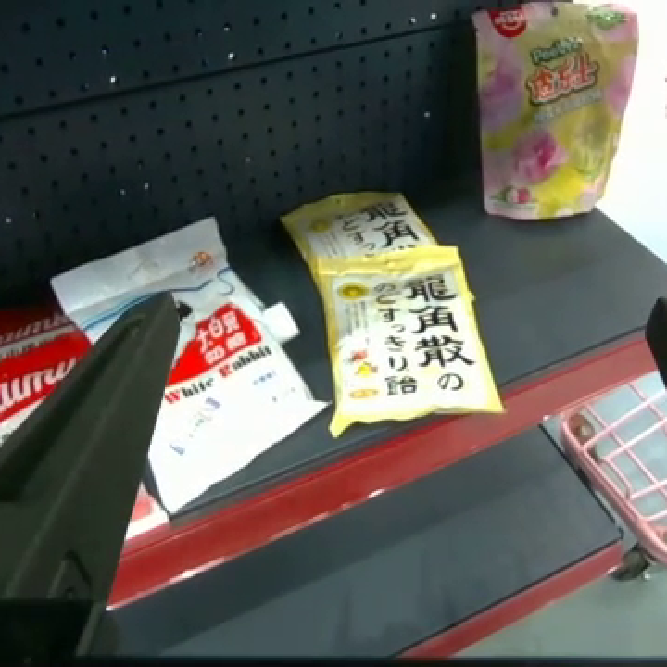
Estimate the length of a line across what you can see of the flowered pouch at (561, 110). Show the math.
Physical span ≈ 15.0 cm
Opposite edges: (480, 110), (623, 110)
Span in pixels = 623 - 480 = 143 px
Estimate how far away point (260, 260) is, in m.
0.60
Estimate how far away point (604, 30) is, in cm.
57.8
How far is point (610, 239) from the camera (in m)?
0.63
